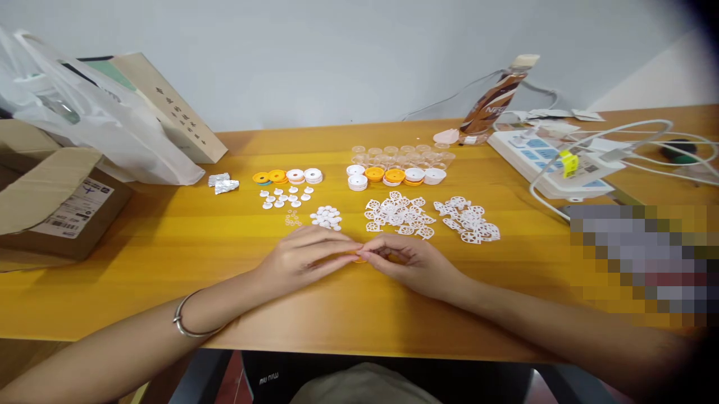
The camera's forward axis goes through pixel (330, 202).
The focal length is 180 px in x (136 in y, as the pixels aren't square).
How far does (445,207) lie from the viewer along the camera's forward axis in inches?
11.08

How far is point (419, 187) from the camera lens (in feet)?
1.050

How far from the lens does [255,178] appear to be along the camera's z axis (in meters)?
0.363

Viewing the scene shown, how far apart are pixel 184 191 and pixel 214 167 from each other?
3.90 inches

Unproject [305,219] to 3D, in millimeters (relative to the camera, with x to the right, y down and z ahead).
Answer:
(-42, 37, 294)

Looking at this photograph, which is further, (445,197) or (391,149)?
(391,149)

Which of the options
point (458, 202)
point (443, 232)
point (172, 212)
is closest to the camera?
point (443, 232)

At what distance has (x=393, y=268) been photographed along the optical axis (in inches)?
7.00

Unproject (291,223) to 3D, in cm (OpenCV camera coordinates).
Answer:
(-6.4, 4.5, 29.0)

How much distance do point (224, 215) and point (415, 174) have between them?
0.354m

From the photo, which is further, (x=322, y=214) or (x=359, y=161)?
(x=359, y=161)

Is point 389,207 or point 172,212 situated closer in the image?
point 389,207

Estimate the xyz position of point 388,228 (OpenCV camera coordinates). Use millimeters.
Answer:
(88, 51, 266)

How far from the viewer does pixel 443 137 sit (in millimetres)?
412

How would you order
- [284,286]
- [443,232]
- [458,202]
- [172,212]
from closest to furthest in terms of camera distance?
[284,286] < [443,232] < [458,202] < [172,212]

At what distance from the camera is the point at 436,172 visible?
316mm

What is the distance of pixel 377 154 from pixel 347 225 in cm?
19.8

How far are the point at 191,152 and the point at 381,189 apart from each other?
1.367ft

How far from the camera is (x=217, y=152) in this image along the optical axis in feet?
1.411

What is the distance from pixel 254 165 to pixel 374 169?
269mm

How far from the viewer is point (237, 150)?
451mm

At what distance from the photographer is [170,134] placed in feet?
1.090

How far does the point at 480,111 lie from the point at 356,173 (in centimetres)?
32.5
